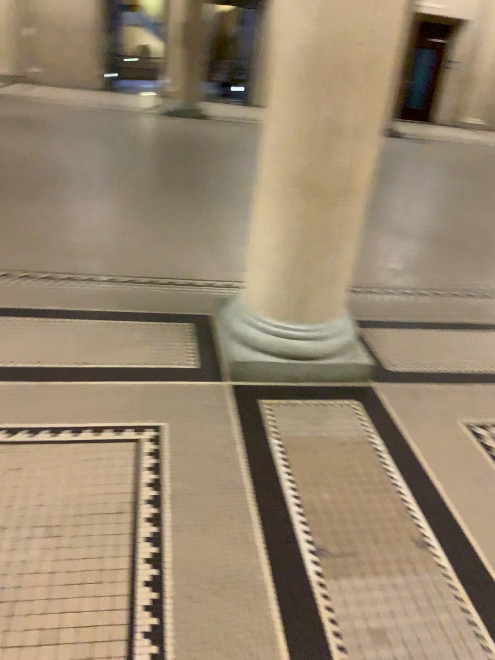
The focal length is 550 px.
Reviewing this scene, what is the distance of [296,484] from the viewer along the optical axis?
79.6 inches

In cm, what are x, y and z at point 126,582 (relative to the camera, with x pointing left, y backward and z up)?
(35, -158, -75)

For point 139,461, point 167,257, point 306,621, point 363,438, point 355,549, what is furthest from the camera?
point 167,257

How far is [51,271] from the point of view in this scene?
354cm

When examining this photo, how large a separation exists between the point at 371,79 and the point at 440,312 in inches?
75.5

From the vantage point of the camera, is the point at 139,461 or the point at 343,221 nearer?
the point at 139,461

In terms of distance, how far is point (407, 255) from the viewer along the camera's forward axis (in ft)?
15.1

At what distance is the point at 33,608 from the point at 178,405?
40.4 inches

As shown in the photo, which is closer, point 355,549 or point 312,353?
point 355,549

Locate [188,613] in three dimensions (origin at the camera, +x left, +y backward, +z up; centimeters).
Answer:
(16, -152, -80)

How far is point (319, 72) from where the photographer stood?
2150 mm

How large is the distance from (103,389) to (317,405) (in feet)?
3.15

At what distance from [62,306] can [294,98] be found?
5.62ft

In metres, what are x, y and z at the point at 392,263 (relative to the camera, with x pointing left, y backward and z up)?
(-1.17, -4.40, 0.48)

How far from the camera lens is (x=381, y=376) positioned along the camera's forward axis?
279 centimetres

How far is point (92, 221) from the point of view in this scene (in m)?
4.54

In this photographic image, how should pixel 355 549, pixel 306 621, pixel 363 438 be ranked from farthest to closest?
pixel 363 438, pixel 355 549, pixel 306 621

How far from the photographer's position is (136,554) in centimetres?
167

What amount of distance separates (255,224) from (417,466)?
126cm

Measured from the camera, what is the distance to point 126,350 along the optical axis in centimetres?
273

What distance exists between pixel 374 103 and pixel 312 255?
669 mm

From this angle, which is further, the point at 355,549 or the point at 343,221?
the point at 343,221

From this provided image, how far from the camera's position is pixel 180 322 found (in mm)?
3082
